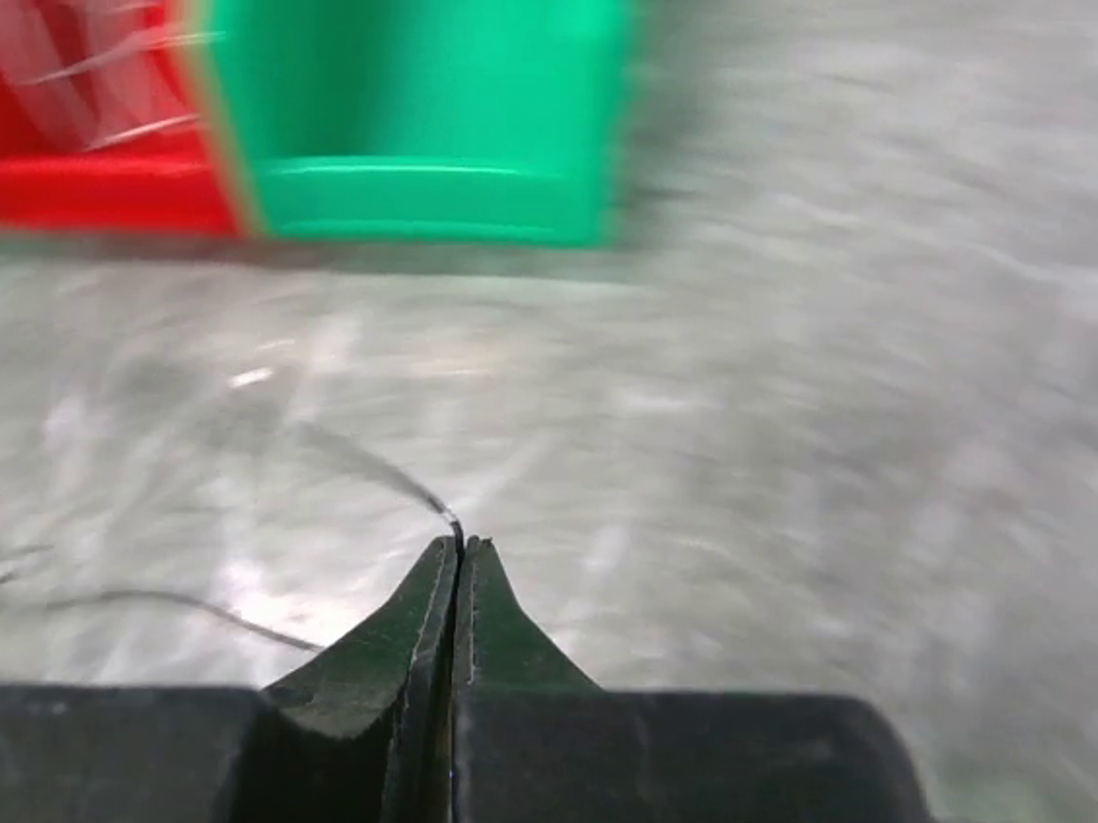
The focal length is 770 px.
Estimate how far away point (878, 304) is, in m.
0.248
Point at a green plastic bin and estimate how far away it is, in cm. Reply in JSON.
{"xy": [390, 117], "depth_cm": 28.7}
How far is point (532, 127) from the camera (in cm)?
27.4
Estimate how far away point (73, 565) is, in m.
0.315
